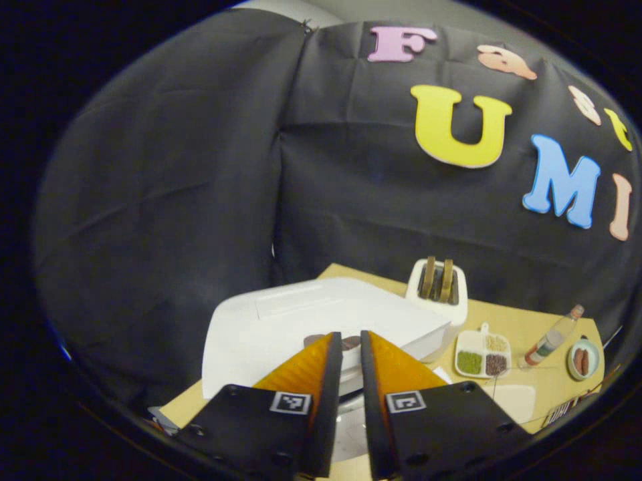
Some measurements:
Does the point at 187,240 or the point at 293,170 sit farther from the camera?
the point at 293,170
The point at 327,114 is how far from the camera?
661 mm
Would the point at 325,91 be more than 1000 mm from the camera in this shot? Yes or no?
no
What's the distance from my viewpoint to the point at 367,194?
715 mm
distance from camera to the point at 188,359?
704 mm
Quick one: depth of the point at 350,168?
705 mm
